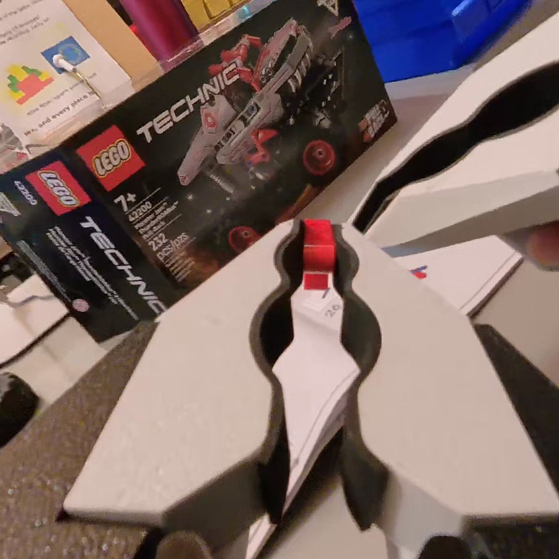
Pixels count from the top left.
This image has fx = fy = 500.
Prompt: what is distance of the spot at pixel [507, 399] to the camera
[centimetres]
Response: 8 centimetres

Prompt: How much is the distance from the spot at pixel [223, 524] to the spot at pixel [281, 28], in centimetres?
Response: 38 centimetres

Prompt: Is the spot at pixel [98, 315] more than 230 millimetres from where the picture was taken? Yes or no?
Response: yes

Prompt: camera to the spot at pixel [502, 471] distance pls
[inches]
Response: 3 inches

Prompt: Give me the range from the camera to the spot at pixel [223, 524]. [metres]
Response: 0.07 metres

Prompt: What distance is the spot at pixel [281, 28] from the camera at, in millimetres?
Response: 374 millimetres

